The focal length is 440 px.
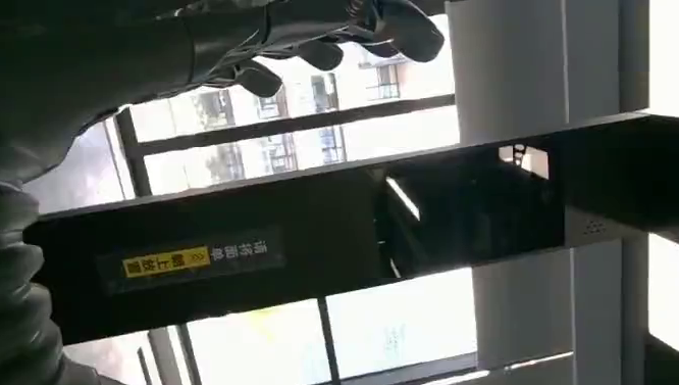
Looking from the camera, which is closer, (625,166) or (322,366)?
(625,166)

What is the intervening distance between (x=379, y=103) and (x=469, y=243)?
2064 millimetres

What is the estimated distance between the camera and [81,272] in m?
0.472

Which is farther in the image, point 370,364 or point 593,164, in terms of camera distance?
point 370,364

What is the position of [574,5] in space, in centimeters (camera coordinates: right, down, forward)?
(111.5, -88.7, 203.3)

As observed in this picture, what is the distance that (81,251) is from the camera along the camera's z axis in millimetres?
467

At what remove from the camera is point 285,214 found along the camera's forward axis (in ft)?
1.558

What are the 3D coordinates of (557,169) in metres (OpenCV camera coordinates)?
(0.242, -0.026, 0.484)

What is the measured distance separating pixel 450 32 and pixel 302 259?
6.642ft

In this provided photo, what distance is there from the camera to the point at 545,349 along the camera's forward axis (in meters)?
2.526

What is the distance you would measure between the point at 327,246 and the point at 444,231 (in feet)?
0.430

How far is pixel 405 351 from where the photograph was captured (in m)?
2.765

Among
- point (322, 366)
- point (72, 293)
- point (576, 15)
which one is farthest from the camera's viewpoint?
point (322, 366)

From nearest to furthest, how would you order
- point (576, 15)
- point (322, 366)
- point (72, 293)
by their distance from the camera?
point (72, 293) → point (576, 15) → point (322, 366)

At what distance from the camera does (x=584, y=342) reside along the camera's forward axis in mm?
2316

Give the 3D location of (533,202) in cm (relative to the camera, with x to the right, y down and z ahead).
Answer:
(21.8, 1.1, 49.0)

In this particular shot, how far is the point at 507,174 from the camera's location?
1.581ft

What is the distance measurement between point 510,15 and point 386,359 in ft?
6.932

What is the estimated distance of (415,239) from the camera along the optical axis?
0.490 metres

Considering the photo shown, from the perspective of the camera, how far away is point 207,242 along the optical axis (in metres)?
0.475

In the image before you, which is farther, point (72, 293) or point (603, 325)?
point (603, 325)

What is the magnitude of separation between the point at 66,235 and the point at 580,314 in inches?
97.02

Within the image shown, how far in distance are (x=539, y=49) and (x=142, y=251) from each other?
2.263 m
